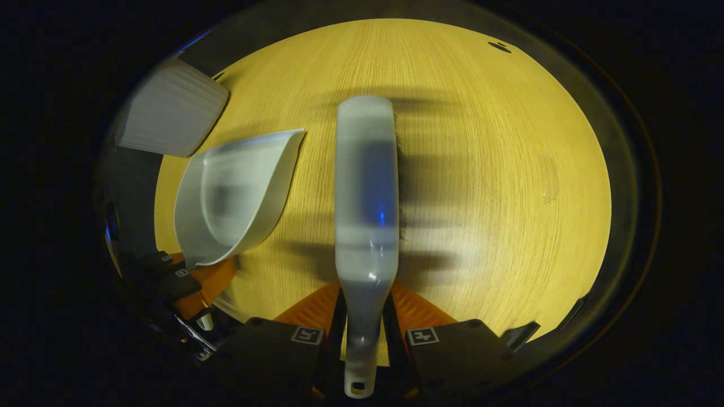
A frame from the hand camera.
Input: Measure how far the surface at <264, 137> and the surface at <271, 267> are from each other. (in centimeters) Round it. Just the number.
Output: 16
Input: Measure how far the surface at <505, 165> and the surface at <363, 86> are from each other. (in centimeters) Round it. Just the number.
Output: 16
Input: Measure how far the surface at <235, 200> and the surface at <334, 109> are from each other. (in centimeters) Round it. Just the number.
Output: 16
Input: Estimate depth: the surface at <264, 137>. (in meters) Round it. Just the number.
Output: 0.17
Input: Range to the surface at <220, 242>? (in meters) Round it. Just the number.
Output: 0.17
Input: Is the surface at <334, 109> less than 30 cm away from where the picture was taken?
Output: yep
